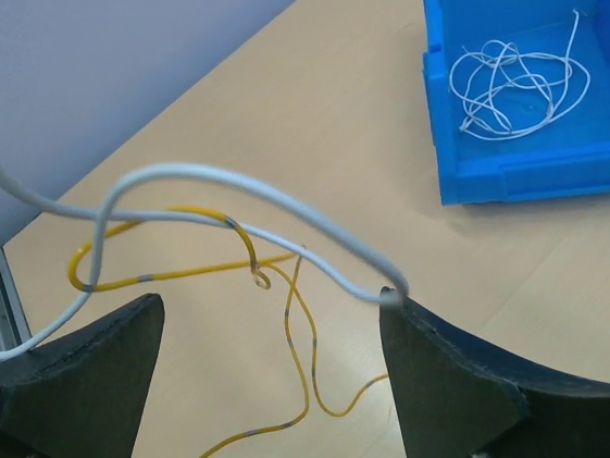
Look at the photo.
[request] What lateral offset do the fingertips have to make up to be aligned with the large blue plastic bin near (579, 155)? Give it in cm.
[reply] Right: 19.0 cm.
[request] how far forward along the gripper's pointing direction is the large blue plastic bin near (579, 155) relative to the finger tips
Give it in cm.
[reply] 13.3 cm.
